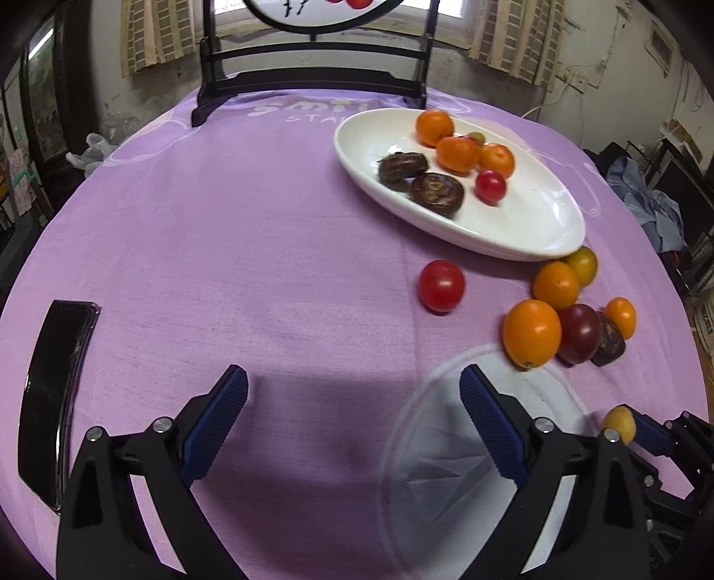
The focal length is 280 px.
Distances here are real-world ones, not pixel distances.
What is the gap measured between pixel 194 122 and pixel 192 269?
31.9 cm

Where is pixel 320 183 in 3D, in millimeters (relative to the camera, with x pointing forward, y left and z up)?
(218, 28, 93)

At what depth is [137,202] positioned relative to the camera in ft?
0.631

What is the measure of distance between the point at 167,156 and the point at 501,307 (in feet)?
1.214

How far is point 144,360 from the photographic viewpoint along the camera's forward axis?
12.2 centimetres

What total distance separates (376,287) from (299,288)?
4.6 centimetres

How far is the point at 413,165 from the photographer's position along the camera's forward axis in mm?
188

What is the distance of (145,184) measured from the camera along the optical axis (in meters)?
0.208

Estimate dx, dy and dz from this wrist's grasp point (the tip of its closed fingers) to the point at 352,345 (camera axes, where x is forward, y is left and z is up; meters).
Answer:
(0.011, 0.000, 0.007)

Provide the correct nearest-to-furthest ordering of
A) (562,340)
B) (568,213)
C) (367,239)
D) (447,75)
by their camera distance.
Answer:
(562,340)
(367,239)
(568,213)
(447,75)

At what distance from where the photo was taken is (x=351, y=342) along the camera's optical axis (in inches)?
5.63

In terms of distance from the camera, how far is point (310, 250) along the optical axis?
0.176 metres

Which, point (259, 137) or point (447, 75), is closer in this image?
point (259, 137)

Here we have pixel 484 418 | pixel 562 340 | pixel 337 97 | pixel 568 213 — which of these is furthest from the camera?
pixel 337 97

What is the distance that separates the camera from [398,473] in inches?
4.21

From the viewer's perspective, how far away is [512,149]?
27.2cm

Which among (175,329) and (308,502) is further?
(175,329)

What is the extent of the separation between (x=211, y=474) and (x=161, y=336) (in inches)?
3.27

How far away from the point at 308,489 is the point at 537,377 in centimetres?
14.4

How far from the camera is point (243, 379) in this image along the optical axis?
0.110 meters

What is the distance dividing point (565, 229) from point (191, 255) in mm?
317

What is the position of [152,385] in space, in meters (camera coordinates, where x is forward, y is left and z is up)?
(0.115, 0.110, -0.050)

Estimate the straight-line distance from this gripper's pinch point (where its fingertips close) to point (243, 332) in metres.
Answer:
0.061

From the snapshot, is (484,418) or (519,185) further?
(519,185)

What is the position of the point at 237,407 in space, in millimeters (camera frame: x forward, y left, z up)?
(101, 48, -48)

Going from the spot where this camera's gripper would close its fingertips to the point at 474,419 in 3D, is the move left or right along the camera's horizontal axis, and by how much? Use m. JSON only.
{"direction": "right", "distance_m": 0.050}

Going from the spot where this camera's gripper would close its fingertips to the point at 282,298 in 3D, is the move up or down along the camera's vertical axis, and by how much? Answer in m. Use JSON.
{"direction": "up", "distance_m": 0.032}
